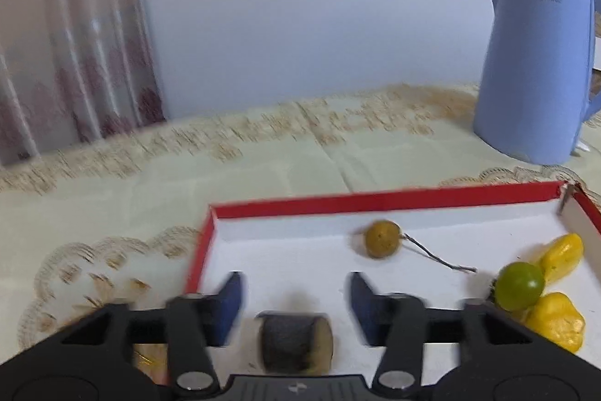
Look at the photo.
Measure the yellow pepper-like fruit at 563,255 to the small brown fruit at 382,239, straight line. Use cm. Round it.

14 centimetres

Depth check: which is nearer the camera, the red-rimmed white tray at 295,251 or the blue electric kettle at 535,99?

the red-rimmed white tray

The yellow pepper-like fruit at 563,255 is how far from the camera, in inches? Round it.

7 inches

